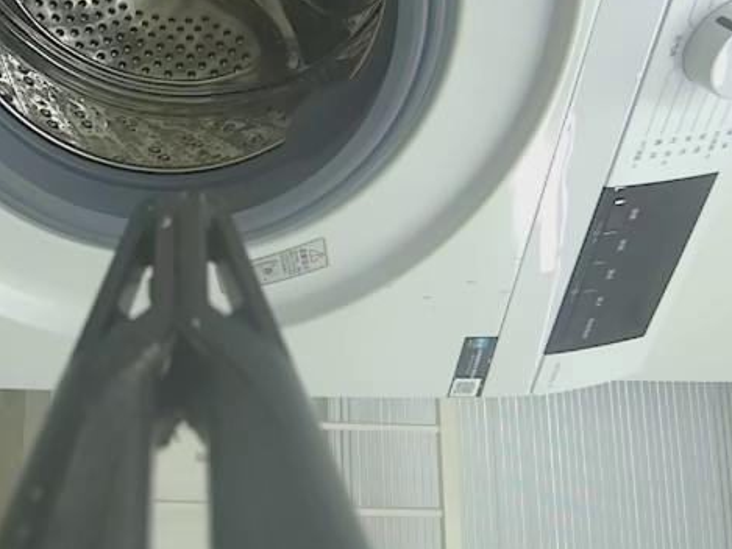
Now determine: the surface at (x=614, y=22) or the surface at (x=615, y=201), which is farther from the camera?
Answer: The surface at (x=615, y=201).
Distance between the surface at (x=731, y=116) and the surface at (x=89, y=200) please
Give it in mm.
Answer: 423 mm.
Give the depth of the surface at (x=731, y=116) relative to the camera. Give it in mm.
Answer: 531 mm.
